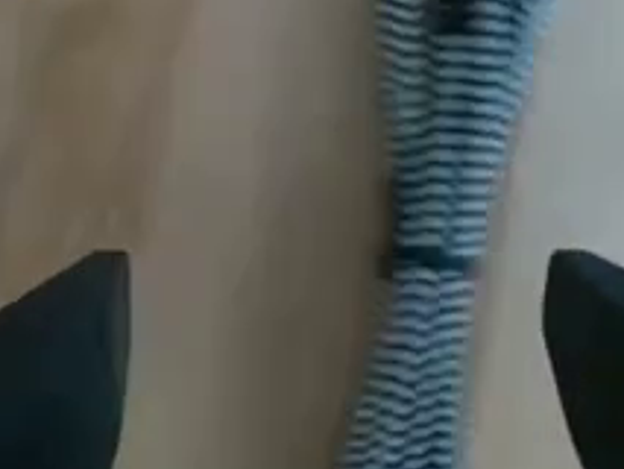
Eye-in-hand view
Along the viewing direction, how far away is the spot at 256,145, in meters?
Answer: Somewhere near 0.131 m.
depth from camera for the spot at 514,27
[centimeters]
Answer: I'd estimate 12.9 cm.
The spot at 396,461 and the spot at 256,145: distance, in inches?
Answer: roughly 1.9 in
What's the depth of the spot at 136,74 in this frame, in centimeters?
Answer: Depth: 12.3 cm.
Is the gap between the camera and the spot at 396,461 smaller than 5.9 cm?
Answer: nope
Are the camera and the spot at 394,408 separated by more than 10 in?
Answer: nope
